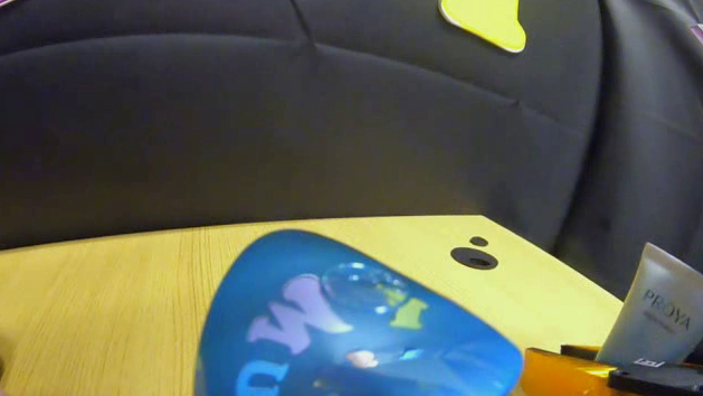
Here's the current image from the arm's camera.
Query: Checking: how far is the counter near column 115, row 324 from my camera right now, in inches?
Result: 8 in
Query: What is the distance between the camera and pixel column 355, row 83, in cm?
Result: 37 cm
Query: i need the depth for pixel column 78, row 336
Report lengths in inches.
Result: 8 in
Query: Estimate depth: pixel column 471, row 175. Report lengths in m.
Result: 0.49 m
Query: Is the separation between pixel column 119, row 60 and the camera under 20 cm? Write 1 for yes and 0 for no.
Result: 0
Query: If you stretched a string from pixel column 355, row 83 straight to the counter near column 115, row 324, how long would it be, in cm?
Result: 34 cm
